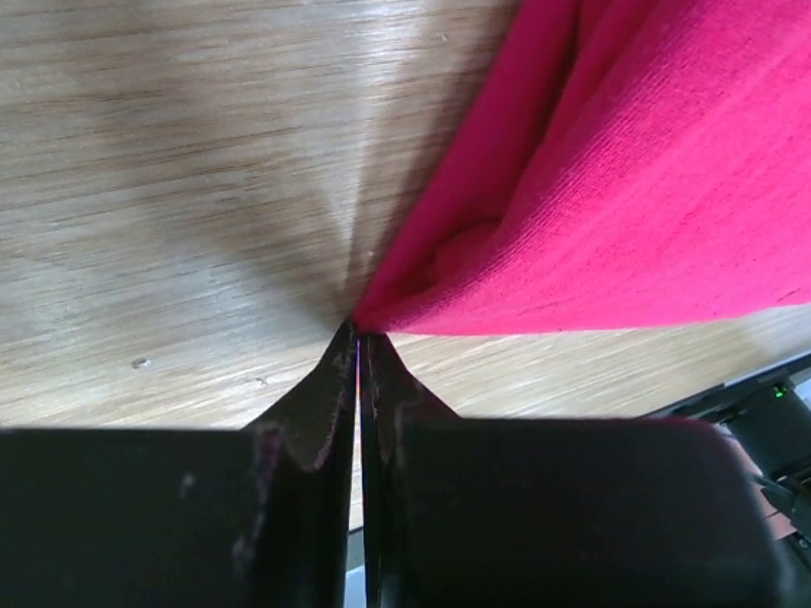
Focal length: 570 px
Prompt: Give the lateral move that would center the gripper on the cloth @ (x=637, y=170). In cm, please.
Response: 4.5 centimetres to the right

